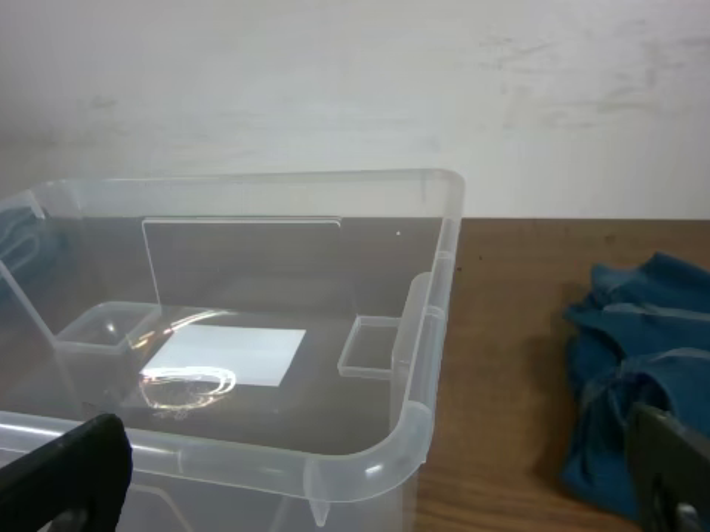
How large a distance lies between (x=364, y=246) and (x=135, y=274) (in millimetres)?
243

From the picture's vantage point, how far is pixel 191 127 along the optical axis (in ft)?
2.16

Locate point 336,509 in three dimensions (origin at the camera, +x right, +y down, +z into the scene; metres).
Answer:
(-0.006, 0.076, 0.150)

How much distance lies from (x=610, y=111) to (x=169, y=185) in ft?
1.52

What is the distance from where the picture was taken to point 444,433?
314 millimetres

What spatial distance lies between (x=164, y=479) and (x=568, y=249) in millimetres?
469

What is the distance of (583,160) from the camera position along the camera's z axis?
552 mm

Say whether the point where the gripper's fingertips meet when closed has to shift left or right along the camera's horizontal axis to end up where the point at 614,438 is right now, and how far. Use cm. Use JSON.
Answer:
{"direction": "right", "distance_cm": 13.7}

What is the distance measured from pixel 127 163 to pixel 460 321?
1.826 feet

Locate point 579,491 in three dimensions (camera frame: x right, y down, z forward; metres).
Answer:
(0.119, 0.120, 0.254)

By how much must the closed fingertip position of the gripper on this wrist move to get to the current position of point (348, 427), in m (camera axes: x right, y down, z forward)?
(-0.005, 0.075, 0.228)

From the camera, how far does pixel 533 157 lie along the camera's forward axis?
564 millimetres

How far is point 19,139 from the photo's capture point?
0.74 metres

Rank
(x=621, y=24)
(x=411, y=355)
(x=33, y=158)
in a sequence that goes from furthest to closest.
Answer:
(x=33, y=158)
(x=621, y=24)
(x=411, y=355)

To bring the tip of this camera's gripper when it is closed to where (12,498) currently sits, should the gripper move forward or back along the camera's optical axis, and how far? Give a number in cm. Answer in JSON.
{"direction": "back", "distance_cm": 2.9}

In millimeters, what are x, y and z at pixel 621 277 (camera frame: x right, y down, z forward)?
(213, 9, 381)

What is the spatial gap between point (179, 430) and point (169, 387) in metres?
0.05

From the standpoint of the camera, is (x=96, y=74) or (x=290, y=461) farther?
(x=96, y=74)

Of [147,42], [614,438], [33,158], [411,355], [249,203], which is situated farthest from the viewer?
[33,158]

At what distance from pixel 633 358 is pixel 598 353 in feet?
0.07

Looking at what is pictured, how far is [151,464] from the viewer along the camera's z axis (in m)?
0.15

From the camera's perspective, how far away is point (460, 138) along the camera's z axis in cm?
57.4

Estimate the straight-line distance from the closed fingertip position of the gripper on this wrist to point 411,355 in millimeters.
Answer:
93

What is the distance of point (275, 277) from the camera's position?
1.438 feet

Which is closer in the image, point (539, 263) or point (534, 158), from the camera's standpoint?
point (539, 263)

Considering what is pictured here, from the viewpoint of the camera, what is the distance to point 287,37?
568mm
